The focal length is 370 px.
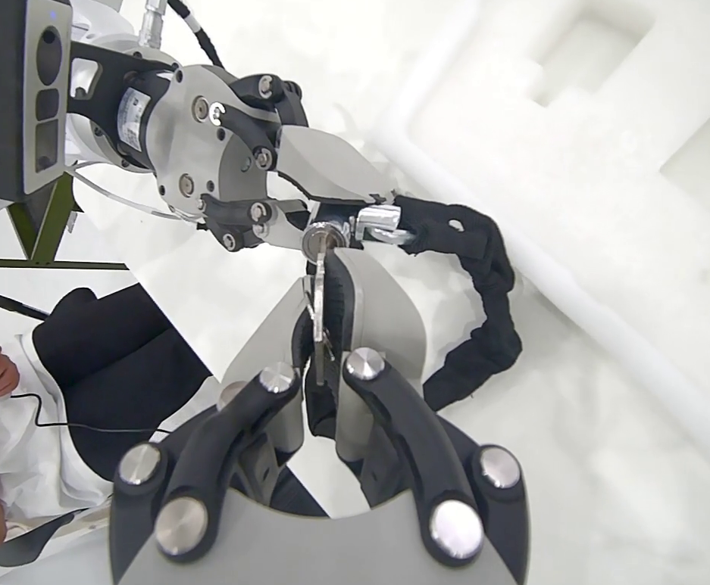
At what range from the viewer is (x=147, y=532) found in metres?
0.06

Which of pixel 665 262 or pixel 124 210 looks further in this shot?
pixel 124 210

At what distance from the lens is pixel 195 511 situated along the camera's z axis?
5.8 centimetres

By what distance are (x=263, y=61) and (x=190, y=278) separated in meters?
0.24

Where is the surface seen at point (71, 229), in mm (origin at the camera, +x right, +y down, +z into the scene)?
(-1458, -315, 1729)

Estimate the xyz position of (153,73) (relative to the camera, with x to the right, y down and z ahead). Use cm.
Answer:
(-10.8, -11.6, 17.9)

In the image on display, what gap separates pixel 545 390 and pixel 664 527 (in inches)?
3.87

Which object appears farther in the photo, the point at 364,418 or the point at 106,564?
the point at 106,564

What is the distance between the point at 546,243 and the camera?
194mm

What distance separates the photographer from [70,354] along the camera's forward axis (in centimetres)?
67.1

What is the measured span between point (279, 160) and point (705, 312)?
8.08 inches

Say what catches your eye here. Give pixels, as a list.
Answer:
- keyhole [318, 241]

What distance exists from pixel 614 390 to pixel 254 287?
11.44 inches

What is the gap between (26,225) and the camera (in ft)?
3.24

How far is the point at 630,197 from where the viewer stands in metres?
0.18

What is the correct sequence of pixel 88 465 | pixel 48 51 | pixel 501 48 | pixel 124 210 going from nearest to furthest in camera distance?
pixel 48 51 → pixel 501 48 → pixel 124 210 → pixel 88 465

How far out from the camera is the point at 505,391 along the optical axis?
0.25 m

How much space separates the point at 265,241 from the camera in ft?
0.60
